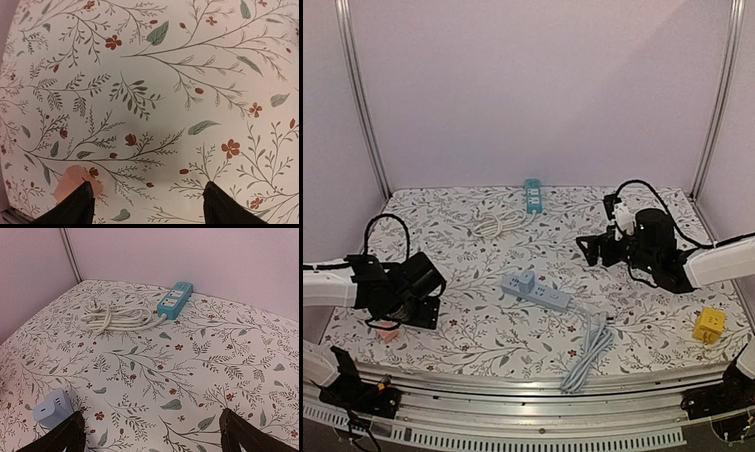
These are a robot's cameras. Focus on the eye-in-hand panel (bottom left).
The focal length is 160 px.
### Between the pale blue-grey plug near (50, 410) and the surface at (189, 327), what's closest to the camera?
The pale blue-grey plug near (50, 410)

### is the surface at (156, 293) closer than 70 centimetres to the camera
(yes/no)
Yes

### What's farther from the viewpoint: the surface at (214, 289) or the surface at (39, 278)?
The surface at (39, 278)

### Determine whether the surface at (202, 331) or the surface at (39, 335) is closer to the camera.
The surface at (202, 331)

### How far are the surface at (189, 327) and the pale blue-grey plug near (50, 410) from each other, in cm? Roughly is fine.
32 centimetres

